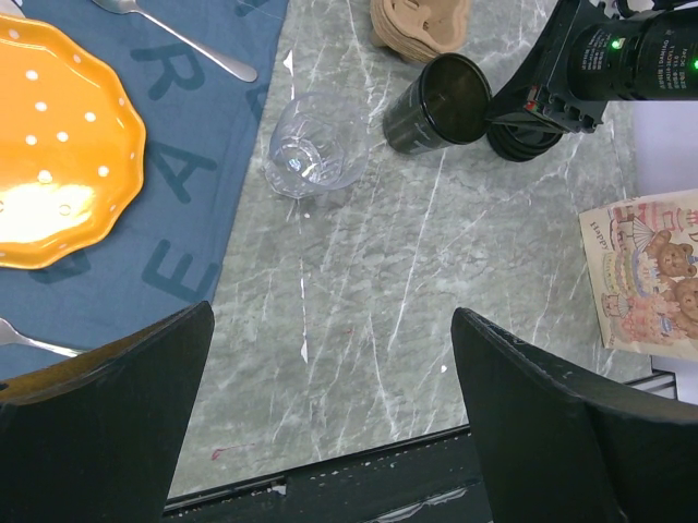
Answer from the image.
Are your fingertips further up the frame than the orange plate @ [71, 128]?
No.
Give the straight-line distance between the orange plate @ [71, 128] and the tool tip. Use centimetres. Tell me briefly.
The Euclidean distance from the gripper fingertips to the orange plate @ [71, 128] is 32.5 centimeters.
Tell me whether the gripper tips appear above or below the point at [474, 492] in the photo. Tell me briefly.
The gripper tips appear above the point at [474, 492] in the photo.
